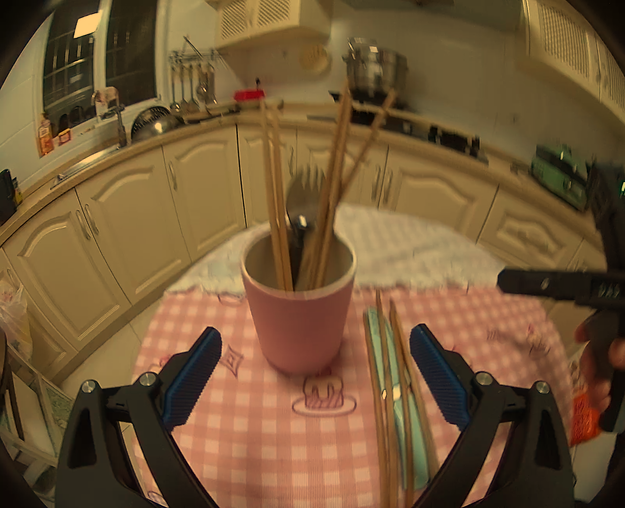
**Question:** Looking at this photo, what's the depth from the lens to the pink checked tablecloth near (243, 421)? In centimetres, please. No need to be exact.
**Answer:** It's 16 centimetres away.

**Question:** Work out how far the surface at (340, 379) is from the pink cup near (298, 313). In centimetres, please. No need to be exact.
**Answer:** Looks like 10 centimetres.

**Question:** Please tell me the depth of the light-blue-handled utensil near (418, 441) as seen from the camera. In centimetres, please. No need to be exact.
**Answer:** Around 14 centimetres.

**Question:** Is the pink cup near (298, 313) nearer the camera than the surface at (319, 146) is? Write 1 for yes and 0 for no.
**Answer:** 1

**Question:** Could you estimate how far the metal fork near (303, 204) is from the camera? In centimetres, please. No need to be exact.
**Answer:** The depth is 18 centimetres.

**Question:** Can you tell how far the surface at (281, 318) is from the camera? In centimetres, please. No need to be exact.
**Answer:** The surface at (281, 318) sits about 15 centimetres away.

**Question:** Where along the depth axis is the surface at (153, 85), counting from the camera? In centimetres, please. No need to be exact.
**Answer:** I'd say 99 centimetres.

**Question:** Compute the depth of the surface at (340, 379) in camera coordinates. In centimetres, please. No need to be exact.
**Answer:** About 20 centimetres.

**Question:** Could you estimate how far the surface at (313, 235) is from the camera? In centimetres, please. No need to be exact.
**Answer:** It's roughly 18 centimetres from the lens.

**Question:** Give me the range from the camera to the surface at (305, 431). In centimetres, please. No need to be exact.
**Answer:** The depth is 16 centimetres.

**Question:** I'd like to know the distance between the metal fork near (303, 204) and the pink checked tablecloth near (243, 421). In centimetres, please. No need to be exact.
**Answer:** My estimate is 19 centimetres.

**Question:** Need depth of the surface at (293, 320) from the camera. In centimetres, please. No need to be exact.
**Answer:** The surface at (293, 320) sits about 15 centimetres away.

